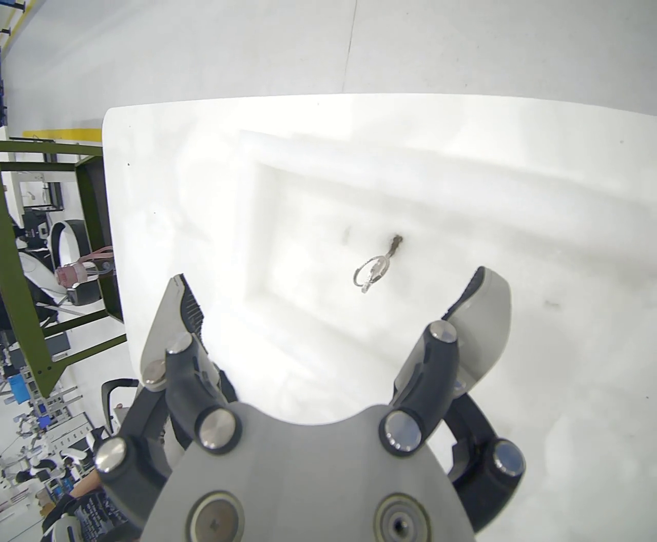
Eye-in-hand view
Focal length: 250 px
The camera is separated from pixel [497, 217] by 13 cm.
Depth-wise, of pixel [138, 432] and pixel [342, 190], the nearer is pixel [138, 432].
Measured from the camera, pixel [281, 15] is 78 cm away.
Of pixel [91, 32] and pixel [146, 335], the one sitting further away is pixel [91, 32].
